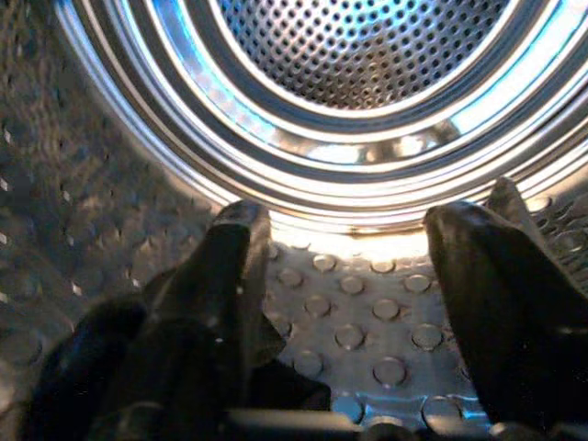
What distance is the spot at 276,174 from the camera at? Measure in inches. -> Roughly 17.7 inches
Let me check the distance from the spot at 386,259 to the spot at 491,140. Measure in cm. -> Roughly 17.3 centimetres
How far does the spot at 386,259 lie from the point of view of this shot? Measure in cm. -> Roughly 39.9 centimetres
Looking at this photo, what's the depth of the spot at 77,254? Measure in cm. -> Roughly 28.8 centimetres
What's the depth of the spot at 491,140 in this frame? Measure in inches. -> Roughly 15.9 inches
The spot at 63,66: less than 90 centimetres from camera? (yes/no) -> Yes
